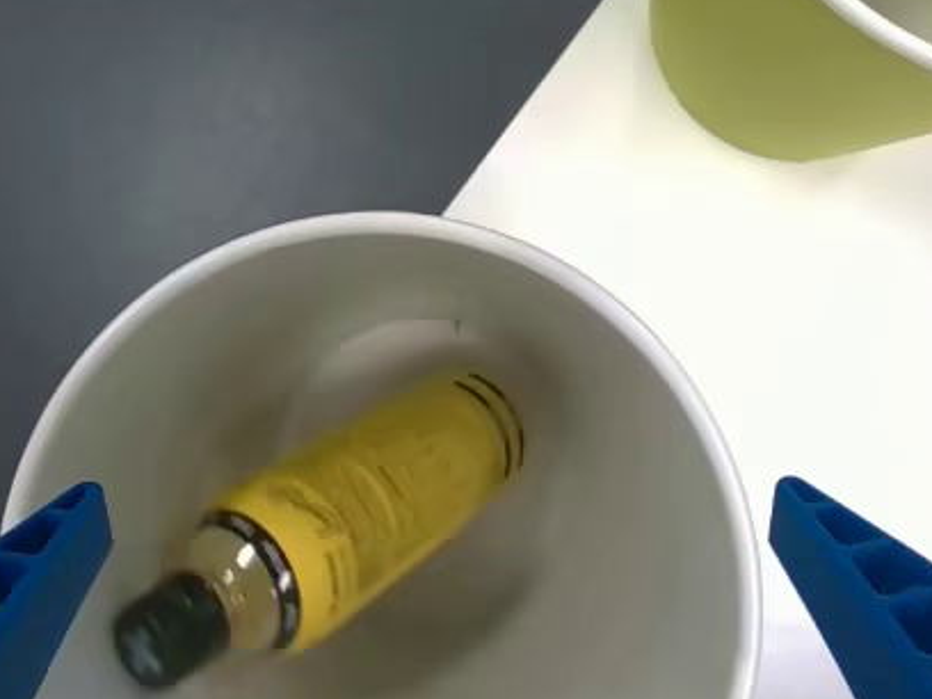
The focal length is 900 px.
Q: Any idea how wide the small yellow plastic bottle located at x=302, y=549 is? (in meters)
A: That'd be about 0.063 meters.
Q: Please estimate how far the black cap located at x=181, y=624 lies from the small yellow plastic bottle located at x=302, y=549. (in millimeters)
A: I'd say 46 millimeters.
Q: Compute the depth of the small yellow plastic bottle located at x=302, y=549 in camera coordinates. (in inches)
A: Maybe 12.3 inches.
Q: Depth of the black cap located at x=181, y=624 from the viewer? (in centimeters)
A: Looks like 29.3 centimeters.
